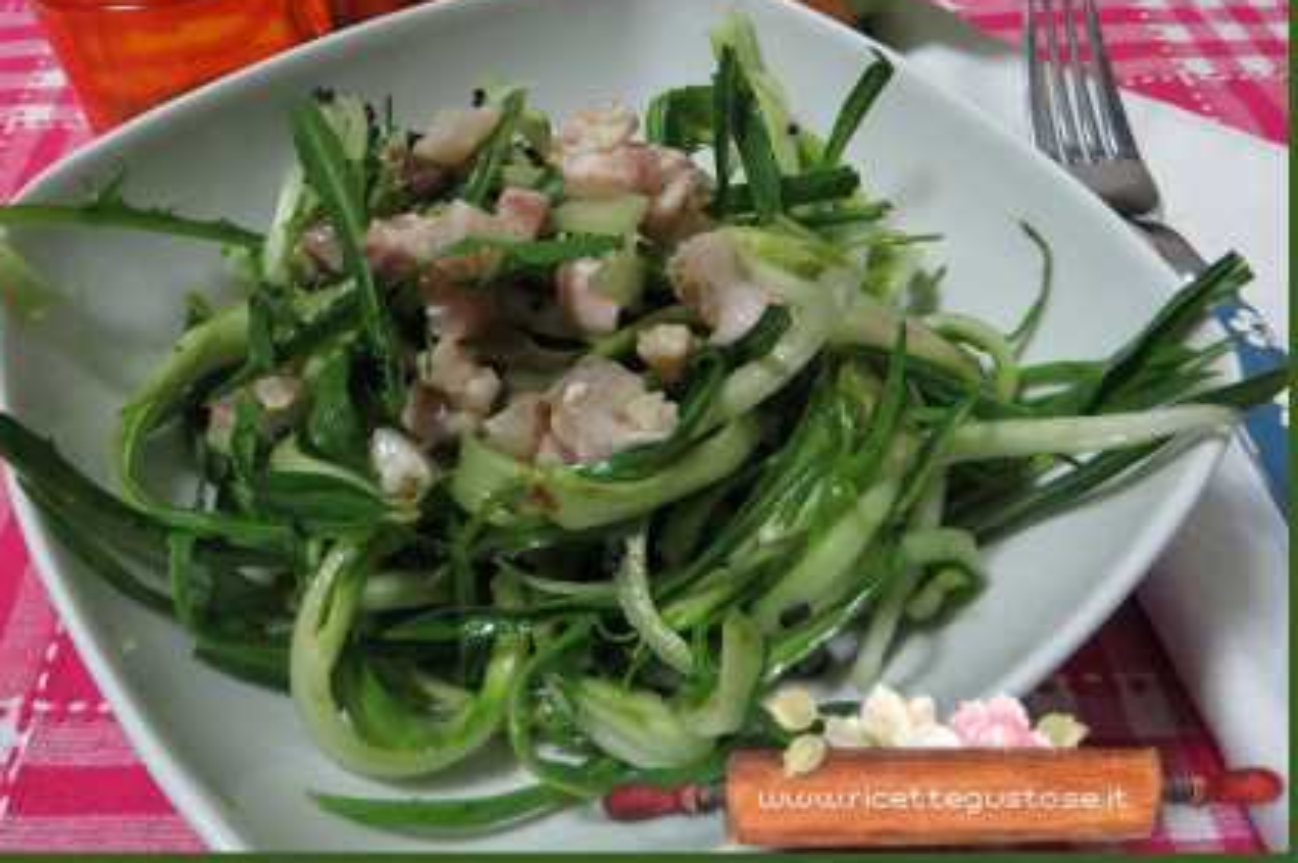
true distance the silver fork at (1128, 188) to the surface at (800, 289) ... 11.0 centimeters.
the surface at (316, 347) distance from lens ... 34.1 centimeters.
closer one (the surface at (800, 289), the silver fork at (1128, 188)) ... The surface at (800, 289).
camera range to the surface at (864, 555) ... 31.9 centimeters.
